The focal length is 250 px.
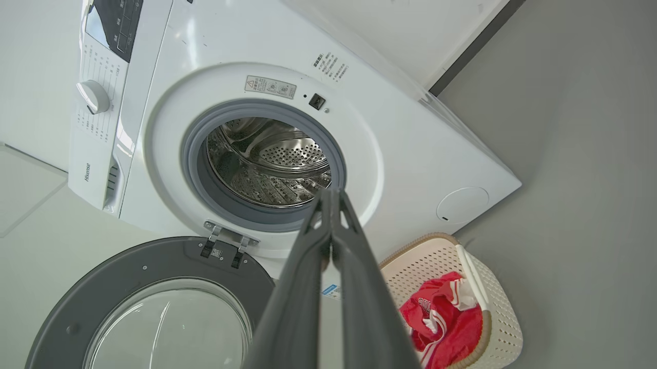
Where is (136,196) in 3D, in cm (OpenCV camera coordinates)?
(-42.7, 3.1, 56.2)

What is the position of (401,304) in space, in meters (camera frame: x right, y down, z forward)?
(0.197, 0.318, 0.657)

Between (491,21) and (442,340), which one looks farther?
(491,21)

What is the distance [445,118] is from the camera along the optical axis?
47.0 cm

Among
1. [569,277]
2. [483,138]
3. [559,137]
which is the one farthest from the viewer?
[483,138]

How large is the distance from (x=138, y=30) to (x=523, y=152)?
0.805 m

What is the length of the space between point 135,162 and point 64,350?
0.359 meters

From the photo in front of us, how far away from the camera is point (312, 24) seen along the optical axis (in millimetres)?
358

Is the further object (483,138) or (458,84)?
(458,84)

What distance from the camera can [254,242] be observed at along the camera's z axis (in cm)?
67.4

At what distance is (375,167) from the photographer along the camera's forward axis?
1.716ft

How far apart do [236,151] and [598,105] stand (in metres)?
1.002

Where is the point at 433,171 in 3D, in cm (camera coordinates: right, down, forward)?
(21.6, -2.3, 50.9)

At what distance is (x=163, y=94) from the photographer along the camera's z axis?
0.426m

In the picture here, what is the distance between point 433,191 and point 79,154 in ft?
2.471

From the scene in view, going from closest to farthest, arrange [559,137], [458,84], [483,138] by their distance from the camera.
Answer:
1. [559,137]
2. [483,138]
3. [458,84]

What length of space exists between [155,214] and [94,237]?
0.767 meters

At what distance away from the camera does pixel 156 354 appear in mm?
484

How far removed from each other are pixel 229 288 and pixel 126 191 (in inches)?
12.43

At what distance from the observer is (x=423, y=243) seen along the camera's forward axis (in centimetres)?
55.0

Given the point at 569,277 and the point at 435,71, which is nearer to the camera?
the point at 569,277

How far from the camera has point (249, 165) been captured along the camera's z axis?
3.110ft

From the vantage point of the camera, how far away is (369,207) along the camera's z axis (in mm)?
588
